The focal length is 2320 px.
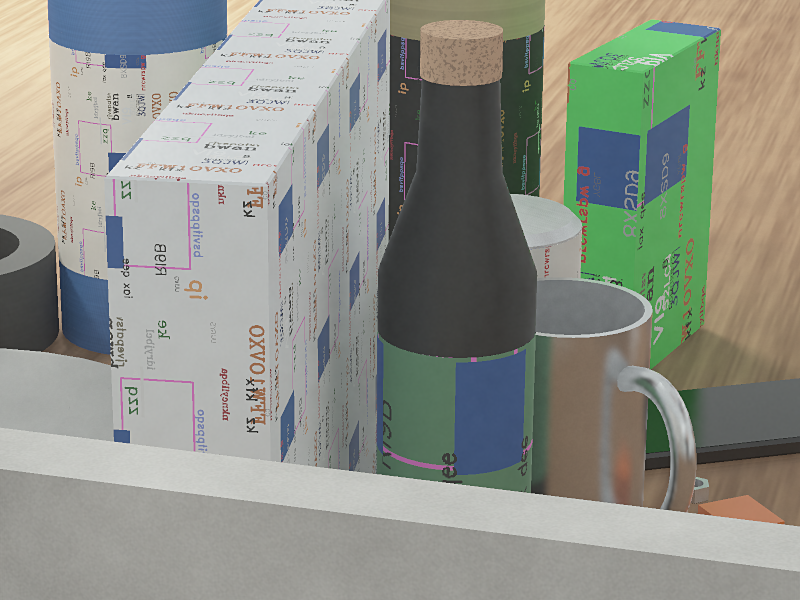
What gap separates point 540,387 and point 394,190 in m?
0.291

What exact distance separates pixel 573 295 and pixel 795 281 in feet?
1.150

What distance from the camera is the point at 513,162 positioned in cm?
116.8

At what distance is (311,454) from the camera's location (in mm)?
844

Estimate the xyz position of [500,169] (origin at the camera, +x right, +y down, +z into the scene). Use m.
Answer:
(0.037, -0.048, 0.853)

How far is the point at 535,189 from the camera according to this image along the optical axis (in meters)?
1.192

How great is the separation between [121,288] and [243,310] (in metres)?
0.040

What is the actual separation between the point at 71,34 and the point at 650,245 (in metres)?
0.297

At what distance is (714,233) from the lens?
135.6cm

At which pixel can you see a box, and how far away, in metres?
[646,168], 1.097 metres

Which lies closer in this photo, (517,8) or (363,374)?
(363,374)

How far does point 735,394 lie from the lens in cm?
110.1

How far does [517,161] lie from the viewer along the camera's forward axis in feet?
3.839

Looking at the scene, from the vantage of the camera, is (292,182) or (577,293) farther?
(577,293)

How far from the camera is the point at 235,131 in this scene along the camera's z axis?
2.572ft

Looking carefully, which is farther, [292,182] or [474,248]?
[474,248]

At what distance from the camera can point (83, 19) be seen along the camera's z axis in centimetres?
110.9

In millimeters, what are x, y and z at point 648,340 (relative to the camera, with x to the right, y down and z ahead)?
(99, 16, 921)
